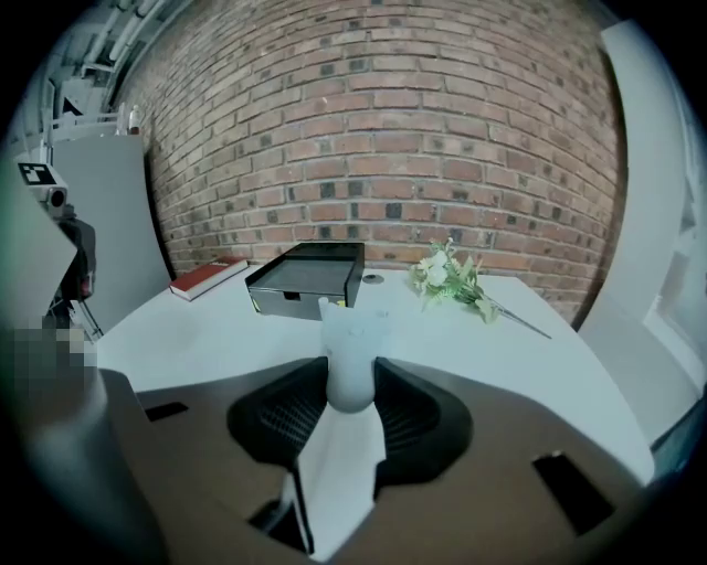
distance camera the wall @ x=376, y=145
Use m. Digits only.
0.348
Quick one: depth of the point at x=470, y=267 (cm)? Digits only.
32.8
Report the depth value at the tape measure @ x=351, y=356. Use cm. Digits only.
10.2
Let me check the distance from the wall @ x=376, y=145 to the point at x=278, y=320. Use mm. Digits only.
463
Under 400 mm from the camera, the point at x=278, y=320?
yes
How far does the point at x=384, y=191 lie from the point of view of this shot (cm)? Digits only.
39.9
